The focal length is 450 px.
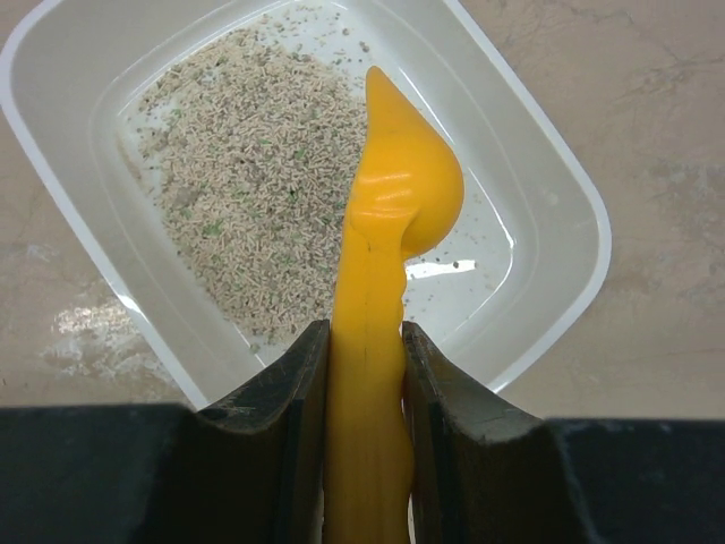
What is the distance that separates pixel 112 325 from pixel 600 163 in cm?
40.8

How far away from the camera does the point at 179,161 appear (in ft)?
1.120

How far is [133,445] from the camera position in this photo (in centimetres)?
3.3

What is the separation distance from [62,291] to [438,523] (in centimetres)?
35.9

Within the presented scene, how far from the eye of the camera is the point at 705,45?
38.7cm

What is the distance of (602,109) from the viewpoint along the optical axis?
1.226ft

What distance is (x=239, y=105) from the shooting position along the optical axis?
348mm

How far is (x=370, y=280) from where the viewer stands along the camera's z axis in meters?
0.143

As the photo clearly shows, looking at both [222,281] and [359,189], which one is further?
[222,281]

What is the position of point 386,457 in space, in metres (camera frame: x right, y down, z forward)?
(0.004, 0.044, 0.109)

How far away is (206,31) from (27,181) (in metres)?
0.182

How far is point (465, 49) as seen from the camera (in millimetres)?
299

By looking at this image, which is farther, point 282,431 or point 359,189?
point 359,189

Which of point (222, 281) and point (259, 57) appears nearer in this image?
point (222, 281)

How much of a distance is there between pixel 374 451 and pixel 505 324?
0.228 m

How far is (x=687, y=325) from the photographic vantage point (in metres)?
0.357

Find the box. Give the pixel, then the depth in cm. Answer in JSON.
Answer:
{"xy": [572, 198], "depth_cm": 28.9}

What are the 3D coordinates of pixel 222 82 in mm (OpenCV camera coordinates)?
(-118, -156, 352)

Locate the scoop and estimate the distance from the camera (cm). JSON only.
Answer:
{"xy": [399, 193], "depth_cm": 16.2}
